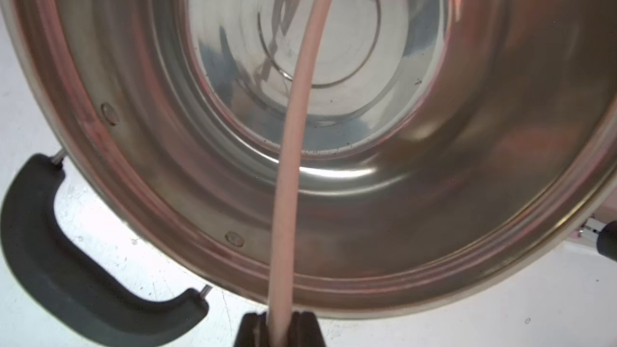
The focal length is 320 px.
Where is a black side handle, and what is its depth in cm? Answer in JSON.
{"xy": [123, 321], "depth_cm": 12.3}
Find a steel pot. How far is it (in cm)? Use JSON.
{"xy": [523, 1], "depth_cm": 18.9}
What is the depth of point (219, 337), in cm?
27.2
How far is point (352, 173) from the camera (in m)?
0.238
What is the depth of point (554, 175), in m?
0.152
